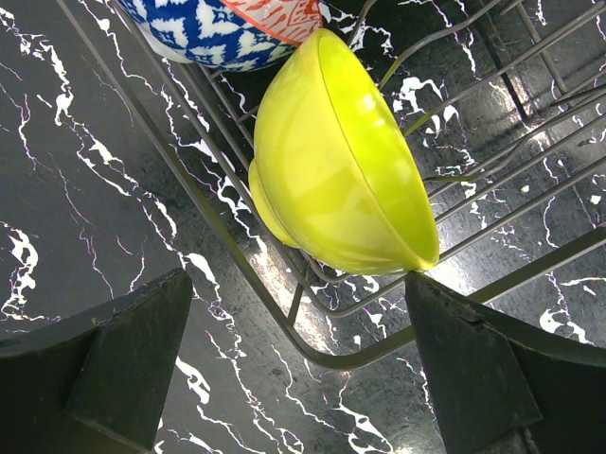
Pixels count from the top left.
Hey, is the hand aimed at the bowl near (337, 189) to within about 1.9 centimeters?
Nope
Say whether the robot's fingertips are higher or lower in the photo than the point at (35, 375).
Higher
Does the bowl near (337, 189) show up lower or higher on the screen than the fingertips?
Higher
